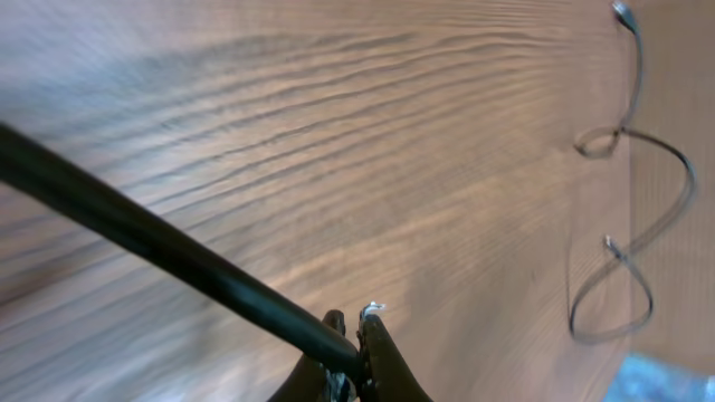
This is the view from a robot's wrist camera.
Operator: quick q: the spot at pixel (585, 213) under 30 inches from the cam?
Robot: yes
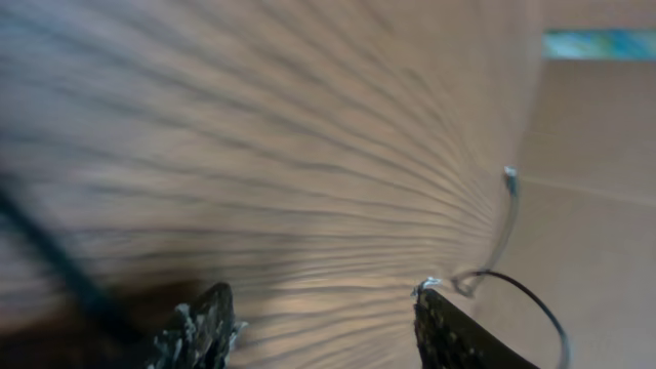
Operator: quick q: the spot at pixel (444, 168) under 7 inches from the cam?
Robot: no
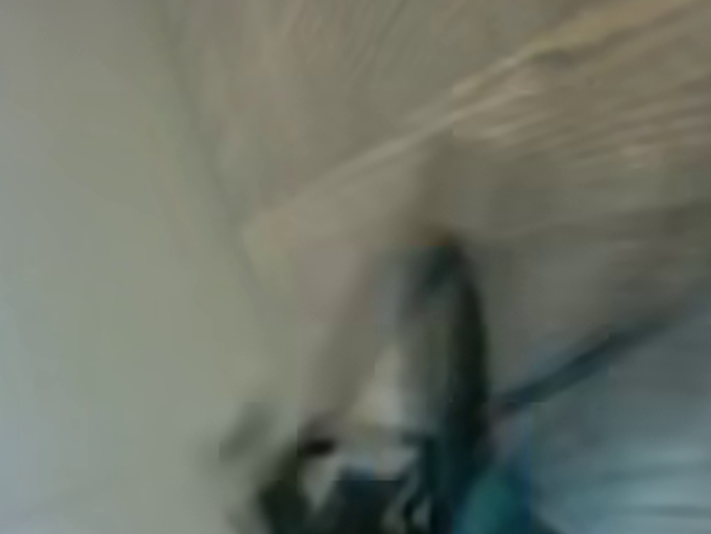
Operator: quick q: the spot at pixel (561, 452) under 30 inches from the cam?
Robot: yes
